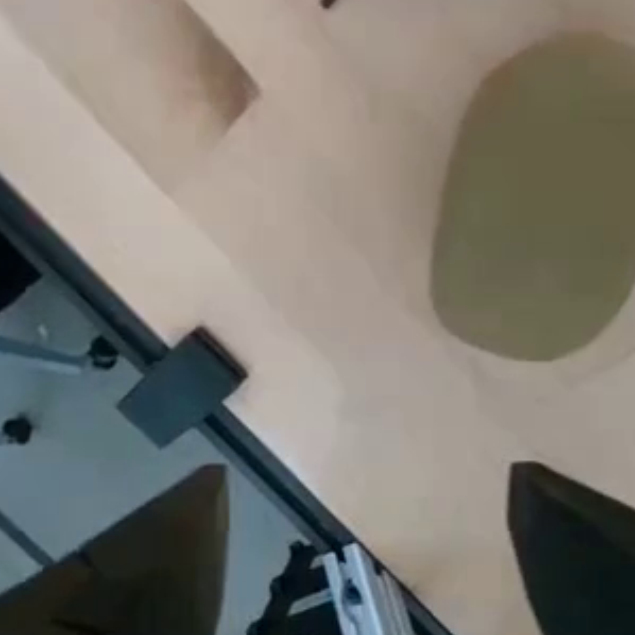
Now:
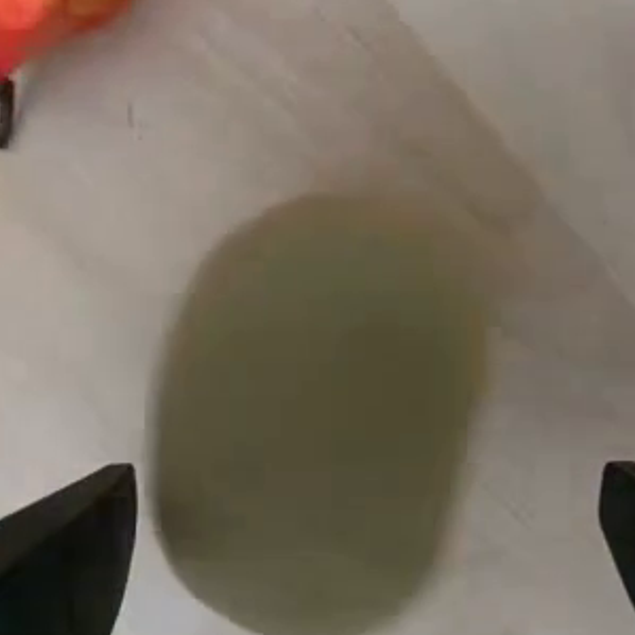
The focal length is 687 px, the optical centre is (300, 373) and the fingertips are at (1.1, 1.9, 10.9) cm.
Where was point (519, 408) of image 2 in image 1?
out of view
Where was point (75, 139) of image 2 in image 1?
out of view
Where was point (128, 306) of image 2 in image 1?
[407, 133]
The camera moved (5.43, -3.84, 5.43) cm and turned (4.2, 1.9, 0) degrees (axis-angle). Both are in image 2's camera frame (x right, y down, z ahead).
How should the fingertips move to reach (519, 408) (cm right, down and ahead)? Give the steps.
Match in image 1: out of view, so can't triangulate
Estimated depth ≈ 11.8 cm
Right of the camera = (x − centre x) × depth / focal length = (519 − 300) × 11.8 / 687 = 3.8 cm
Down from the camera = (y − centre y) × depth / focal length = (408 − 373) × 11.8 / 687 = 0.6 cm
From the fingertips = (right, down, depth) − fingertips = (3.8, 0.6, 11.8) − (1.1, 1.9, 10.9) = (2.7, -1.3, 0.9) cm
Between the fingers? maybe
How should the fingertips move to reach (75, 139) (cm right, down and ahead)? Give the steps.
Match in image 1: out of view, so can't triangulate
Estimated depth ≈ 11.9 cm
Right of the camera = (x − centre x) × depth / focal length = (75 − 300) × 11.9 / 687 = -3.9 cm
Down from the camera = (y − centre y) × depth / focal length = (139 − 373) × 11.9 / 687 = -4.1 cm
From the fingertips = (right, down, depth) − fingertips = (-3.9, -4.1, 11.9) − (1.1, 1.9, 10.9) = (-5.0, -6.0, 1.0) cm
Between the fingers? no
